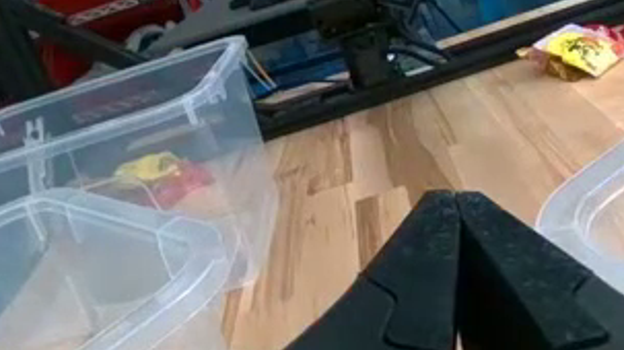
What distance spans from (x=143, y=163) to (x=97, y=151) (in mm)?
30

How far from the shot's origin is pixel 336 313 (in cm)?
6.7

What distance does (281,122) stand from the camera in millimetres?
772

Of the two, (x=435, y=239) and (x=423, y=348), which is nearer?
(x=423, y=348)

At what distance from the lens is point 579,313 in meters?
0.064

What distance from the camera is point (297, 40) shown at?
1267mm

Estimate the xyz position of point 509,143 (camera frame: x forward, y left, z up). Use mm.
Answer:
(551, -169, 27)

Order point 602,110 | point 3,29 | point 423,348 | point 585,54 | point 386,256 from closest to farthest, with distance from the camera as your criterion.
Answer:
point 423,348 → point 386,256 → point 602,110 → point 585,54 → point 3,29

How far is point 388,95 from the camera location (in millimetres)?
754

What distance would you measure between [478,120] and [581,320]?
1.889 ft

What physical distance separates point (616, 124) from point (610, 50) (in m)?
0.152

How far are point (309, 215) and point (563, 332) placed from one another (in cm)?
51.1

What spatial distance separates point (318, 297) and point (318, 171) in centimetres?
20.7

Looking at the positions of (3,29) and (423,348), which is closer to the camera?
(423,348)

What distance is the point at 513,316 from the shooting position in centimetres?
6.9

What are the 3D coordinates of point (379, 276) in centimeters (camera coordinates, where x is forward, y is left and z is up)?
(7.5, -0.8, -1.1)

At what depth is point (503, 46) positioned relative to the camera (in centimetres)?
75.0

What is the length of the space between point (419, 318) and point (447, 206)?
0.112ft

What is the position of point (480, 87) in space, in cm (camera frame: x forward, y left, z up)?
(69.6, -18.2, 9.4)

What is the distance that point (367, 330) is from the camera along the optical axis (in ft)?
0.208

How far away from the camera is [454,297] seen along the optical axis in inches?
2.77

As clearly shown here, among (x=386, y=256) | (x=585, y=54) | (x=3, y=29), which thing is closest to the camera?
(x=386, y=256)

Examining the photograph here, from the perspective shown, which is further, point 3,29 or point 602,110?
point 3,29
